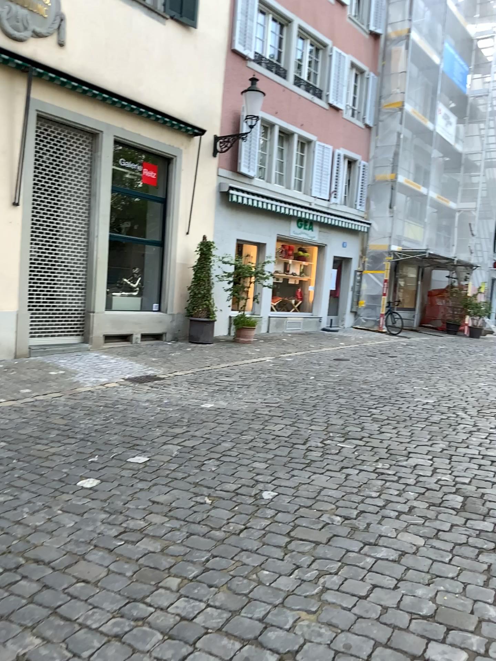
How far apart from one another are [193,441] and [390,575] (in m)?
2.46

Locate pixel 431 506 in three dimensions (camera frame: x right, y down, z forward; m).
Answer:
(1.10, 1.07, 3.33)

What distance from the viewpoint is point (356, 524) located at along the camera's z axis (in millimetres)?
3070

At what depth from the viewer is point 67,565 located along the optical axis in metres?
2.65

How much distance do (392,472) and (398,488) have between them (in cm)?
31

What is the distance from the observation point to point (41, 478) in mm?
3854

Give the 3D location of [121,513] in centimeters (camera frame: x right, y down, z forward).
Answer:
(-75, 109, 323)

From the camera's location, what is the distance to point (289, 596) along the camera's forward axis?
236 cm

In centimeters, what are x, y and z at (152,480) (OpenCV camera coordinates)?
(-66, 104, 379)

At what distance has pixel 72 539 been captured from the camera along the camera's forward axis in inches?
115

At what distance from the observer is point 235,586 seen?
8.03 feet

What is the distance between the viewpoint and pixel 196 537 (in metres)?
2.93

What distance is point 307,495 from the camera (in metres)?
3.50

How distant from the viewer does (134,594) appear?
240 centimetres
